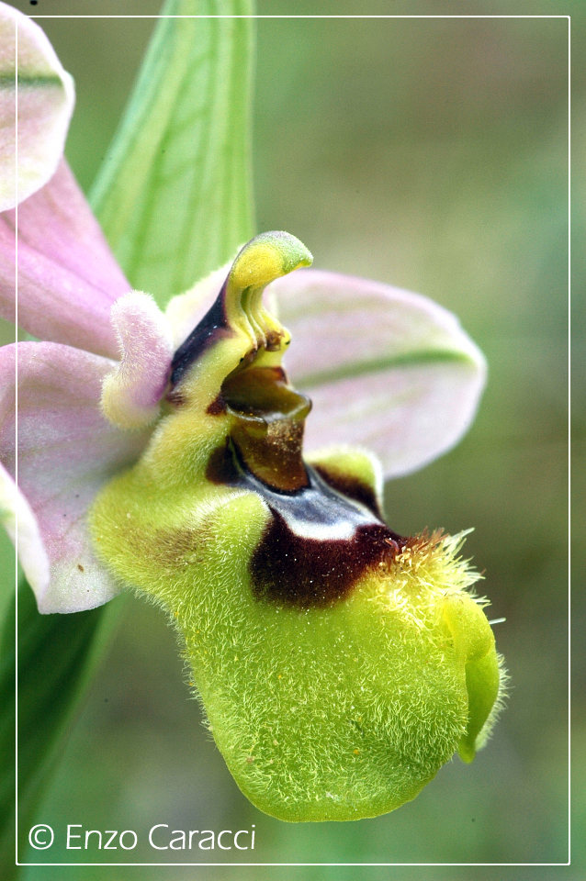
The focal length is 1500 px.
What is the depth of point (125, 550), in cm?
3.7
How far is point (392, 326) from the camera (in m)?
0.05
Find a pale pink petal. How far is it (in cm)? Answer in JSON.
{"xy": [378, 367], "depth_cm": 4.7}
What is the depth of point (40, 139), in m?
0.04
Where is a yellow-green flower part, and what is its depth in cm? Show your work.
Location: (294, 577)
Edges: (188, 339), (395, 807)
Apparent size = √((395 − 188)² + (807 − 339)²) = 512 px
Physical size ≈ 1.2 cm
Distance = focal length × physical size / apparent size = 1500 × 1.2 / 512 = 3.5 cm
